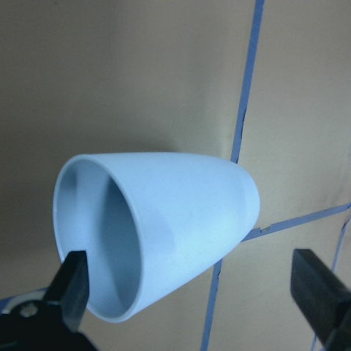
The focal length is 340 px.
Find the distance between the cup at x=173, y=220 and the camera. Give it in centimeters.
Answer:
About 14.8 cm from the camera.
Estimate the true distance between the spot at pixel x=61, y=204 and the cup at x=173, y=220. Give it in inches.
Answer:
It comes to 2.5 in.
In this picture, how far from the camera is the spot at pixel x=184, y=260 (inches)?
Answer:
Approximately 6.1 in.
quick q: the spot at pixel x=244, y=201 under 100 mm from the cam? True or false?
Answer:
False.
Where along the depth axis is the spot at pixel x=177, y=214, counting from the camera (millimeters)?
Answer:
150 mm from the camera.
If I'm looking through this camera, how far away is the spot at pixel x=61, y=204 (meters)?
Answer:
It's roughly 0.174 m from the lens.
